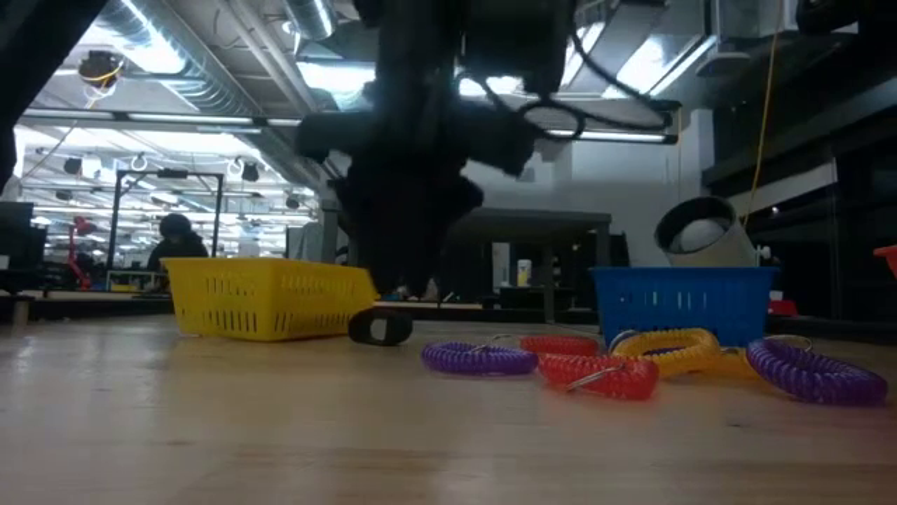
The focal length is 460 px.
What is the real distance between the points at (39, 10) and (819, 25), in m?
0.617
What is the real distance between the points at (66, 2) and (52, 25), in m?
0.022
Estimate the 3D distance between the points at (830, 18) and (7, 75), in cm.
65.5
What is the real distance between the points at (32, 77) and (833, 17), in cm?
65.0
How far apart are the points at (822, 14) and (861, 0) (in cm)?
3.4
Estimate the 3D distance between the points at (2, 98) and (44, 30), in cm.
6.6
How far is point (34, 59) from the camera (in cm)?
37.1
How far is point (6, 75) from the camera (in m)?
0.362
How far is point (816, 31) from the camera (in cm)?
37.5
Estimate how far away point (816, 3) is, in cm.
38.1
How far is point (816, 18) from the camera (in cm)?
36.7
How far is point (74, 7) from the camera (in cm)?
37.3
